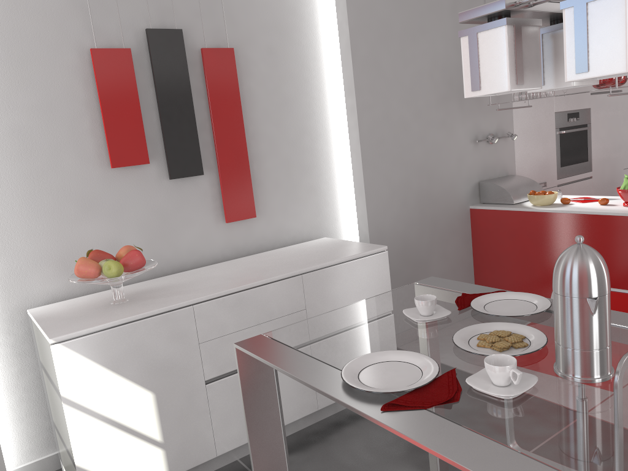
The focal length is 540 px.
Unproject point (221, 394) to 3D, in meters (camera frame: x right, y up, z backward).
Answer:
(-0.44, -0.76, -2.59)

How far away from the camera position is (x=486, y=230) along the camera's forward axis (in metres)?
4.15

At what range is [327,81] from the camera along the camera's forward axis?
11.9 ft

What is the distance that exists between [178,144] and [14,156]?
2.65ft

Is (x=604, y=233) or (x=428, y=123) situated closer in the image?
(x=604, y=233)

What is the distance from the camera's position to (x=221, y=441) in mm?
2610

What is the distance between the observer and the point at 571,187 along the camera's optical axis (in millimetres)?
5042

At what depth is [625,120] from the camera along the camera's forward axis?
5505 mm

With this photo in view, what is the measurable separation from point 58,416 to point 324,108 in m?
2.38

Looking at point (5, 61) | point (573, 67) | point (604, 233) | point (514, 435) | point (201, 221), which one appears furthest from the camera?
point (604, 233)

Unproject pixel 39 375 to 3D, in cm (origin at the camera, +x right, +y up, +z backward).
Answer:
(-139, -71, -276)

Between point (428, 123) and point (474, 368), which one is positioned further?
point (428, 123)

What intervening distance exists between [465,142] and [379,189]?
94cm

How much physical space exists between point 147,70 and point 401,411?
8.21ft

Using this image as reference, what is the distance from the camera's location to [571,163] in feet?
16.5

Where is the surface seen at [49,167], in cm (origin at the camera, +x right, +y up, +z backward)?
(-132, 34, -270)

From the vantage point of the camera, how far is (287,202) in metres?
3.52

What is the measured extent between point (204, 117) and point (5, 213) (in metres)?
1.16

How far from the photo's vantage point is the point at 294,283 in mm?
2780

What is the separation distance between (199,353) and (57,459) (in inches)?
41.5

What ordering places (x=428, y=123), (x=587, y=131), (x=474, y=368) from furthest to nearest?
(x=587, y=131), (x=428, y=123), (x=474, y=368)

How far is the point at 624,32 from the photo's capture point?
779 millimetres

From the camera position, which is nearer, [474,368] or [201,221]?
[474,368]
